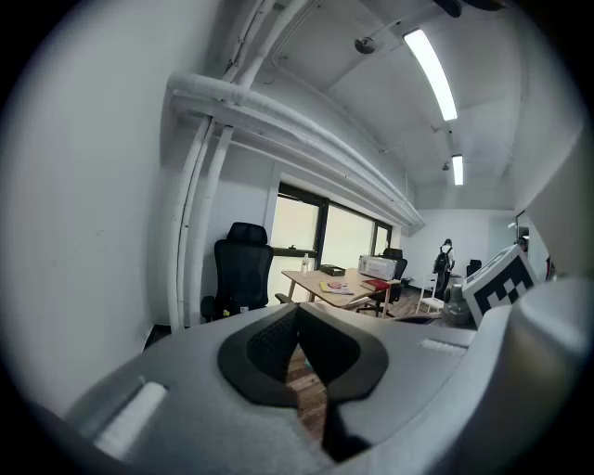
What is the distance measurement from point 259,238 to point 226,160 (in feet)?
2.701

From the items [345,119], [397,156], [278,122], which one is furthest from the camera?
[397,156]

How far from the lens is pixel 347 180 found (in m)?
1.926

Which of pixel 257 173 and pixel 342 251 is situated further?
pixel 342 251

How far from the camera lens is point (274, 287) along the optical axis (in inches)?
73.73

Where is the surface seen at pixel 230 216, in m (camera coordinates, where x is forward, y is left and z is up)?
(1.236, 0.619, 0.176)

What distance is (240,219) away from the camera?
1.291m

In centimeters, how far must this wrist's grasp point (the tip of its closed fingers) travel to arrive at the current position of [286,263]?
187.5

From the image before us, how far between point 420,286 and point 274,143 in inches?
203.18

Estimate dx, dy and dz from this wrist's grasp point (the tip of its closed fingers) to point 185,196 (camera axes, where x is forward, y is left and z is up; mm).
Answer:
(730, 816, 338)

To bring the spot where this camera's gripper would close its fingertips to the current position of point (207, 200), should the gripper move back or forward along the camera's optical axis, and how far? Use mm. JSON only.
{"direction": "forward", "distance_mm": 814}

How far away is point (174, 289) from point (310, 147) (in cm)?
171.6

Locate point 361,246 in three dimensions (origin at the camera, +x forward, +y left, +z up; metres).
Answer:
(2.950, -1.438, -0.244)

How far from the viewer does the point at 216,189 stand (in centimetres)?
114.6

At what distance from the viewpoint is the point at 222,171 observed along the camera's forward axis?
1153 millimetres

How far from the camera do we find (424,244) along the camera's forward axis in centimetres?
345.5

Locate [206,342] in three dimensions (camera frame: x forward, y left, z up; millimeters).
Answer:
(53, 45, -54)

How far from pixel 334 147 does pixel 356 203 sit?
4.145 ft

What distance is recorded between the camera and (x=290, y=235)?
1.974 m

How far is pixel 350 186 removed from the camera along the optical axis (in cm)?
208.2

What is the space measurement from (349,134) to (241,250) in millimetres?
2315

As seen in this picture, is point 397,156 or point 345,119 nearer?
point 345,119

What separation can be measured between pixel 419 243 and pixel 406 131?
132.29 inches

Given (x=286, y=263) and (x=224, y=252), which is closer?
(x=224, y=252)

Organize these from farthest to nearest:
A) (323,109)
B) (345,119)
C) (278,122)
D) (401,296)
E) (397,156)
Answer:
(401,296) > (397,156) > (345,119) > (323,109) > (278,122)

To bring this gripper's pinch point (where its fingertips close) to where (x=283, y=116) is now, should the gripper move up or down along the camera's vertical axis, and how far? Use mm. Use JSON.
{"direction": "up", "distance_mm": 947}

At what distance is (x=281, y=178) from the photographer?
64.93 inches
